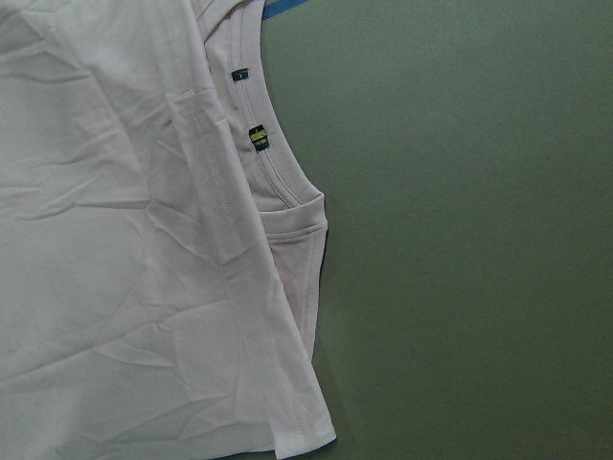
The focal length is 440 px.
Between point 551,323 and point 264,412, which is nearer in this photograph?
point 551,323

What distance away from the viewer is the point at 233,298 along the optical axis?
0.326 meters

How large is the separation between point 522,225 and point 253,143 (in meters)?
0.191

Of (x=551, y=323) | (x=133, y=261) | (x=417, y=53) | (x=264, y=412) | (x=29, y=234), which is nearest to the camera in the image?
(x=551, y=323)

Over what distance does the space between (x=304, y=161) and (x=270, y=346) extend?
0.135 m

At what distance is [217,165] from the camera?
32.5cm

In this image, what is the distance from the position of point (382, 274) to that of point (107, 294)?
0.217 m

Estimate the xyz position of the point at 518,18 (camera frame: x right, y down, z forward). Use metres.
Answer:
(0.134, -0.134, 0.282)

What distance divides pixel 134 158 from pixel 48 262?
0.382 feet

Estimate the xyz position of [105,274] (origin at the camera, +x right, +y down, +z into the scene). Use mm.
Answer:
(-161, 37, 353)

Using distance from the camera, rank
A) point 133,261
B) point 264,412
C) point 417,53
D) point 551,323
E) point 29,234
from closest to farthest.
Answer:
point 551,323 → point 417,53 → point 264,412 → point 133,261 → point 29,234

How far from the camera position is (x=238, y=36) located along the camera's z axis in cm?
32.9

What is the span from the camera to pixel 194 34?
336 millimetres

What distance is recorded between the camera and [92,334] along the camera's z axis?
0.355m

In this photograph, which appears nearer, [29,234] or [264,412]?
[264,412]

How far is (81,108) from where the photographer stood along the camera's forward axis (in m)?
0.363

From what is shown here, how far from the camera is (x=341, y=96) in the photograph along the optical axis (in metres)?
0.310

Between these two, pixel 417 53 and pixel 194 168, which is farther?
pixel 194 168

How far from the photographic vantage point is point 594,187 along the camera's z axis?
269mm

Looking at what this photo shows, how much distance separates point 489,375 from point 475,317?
3.7cm

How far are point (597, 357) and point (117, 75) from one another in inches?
15.53

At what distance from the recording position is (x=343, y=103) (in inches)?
12.19

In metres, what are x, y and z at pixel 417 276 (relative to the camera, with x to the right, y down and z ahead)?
(0.073, 0.032, 0.294)
